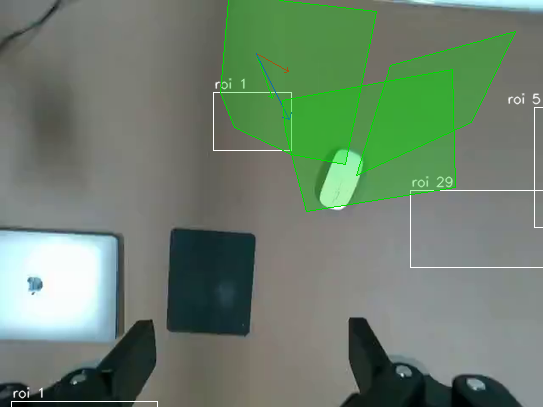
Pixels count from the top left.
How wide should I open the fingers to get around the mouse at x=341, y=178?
6.1 cm
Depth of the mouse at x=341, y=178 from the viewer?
60.6 cm
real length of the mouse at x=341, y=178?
11.4 cm
